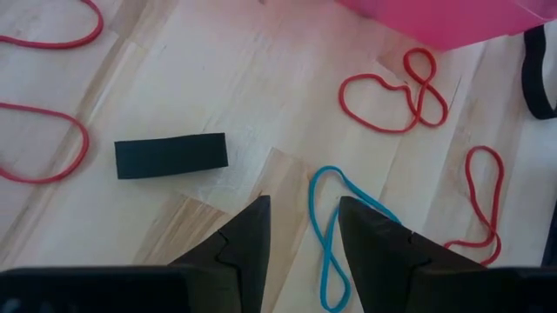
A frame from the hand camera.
1. Quick one, camera's view: which side of the black strip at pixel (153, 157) is farther from the gripper, left or right?
Left
2. Would the centre of the photo get closer to the black strip if the black strip were nudged slightly leftward?
No
